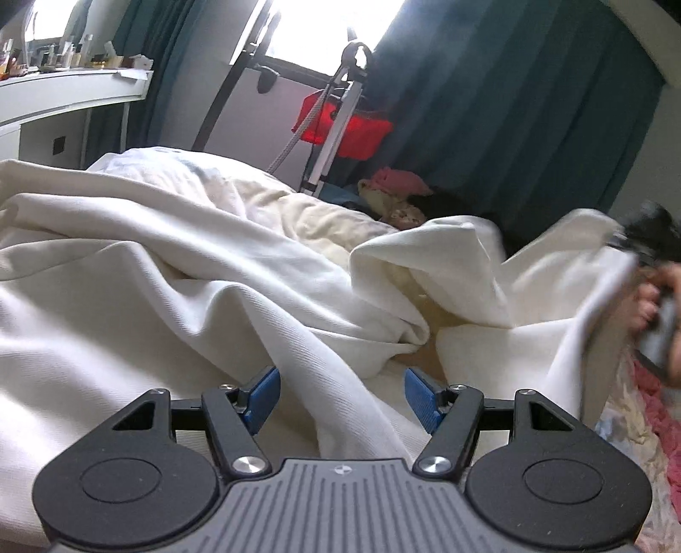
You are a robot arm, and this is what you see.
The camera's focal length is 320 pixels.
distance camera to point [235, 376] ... 20.6 centimetres
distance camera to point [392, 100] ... 136.9 centimetres
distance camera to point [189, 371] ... 19.7 centimetres
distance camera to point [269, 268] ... 30.5 centimetres
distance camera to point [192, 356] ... 20.4 centimetres
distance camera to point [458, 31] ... 114.7 centimetres
